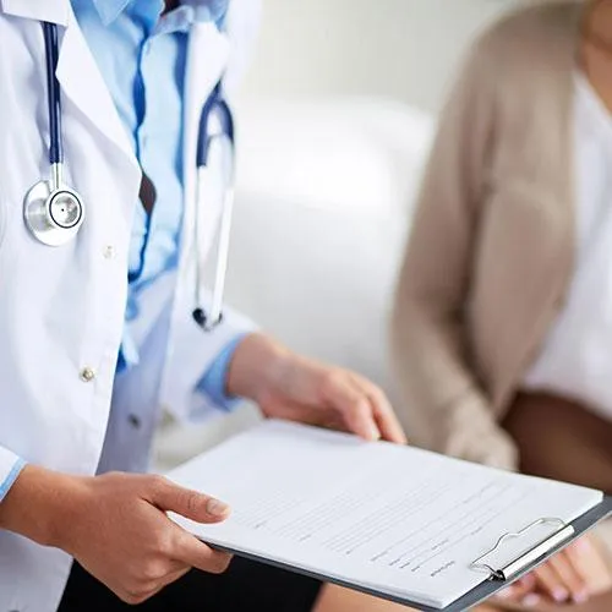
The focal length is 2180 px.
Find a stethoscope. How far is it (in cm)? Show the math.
Location: (67, 206)
Opposite edges: (50, 145), (229, 228)
Span in pixels = sqrt((229 - 50)^2 + (228 - 145)^2) = 197 px
Physical span: about 14.9 cm
Distance = focal length * physical span / span in pixels = 2180 * 14.9 / 197 = 164.9 cm
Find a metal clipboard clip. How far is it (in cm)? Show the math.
Location: (523, 548)
Opposite edges: (476, 570), (570, 525)
Span in pixels = sqrt((570 - 476)^2 + (570 - 525)^2) = 104 px
Physical span: about 7.6 cm
Distance = focal length * physical span / span in pixels = 2180 * 7.6 / 104 = 159.3 cm
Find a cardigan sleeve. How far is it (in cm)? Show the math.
Location: (447, 278)
Opposite edges: (440, 451), (480, 39)
Span in pixels = sqrt((480 - 440)^2 + (451 - 39)^2) = 414 px
Physical span: about 41.9 cm
Distance = focal length * physical span / span in pixels = 2180 * 41.9 / 414 = 220.6 cm
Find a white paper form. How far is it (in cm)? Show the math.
Location: (367, 509)
Opposite edges: (173, 476), (599, 502)
Span in pixels = sqrt((599 - 173)^2 + (502 - 476)^2) = 427 px
Physical span: about 32.7 cm
Distance = focal length * physical span / span in pixels = 2180 * 32.7 / 427 = 166.9 cm
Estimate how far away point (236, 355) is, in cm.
191.9
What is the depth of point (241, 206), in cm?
249.6
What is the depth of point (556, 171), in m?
2.137
